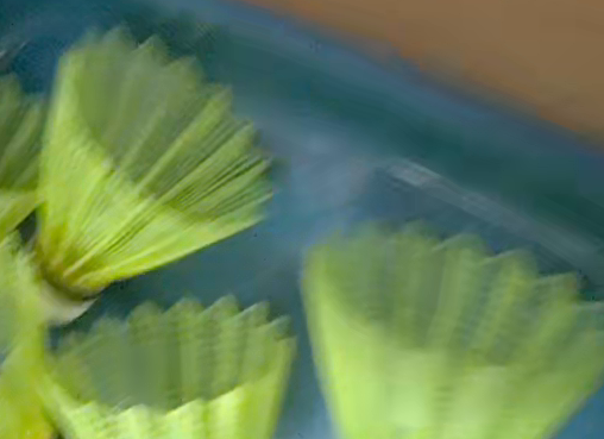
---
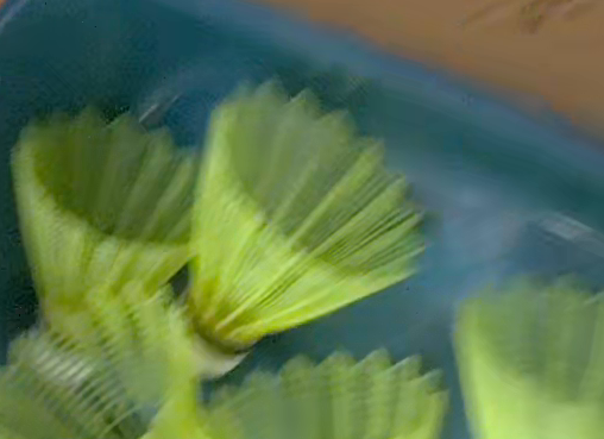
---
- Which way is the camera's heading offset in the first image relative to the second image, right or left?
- right
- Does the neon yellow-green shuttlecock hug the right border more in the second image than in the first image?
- yes
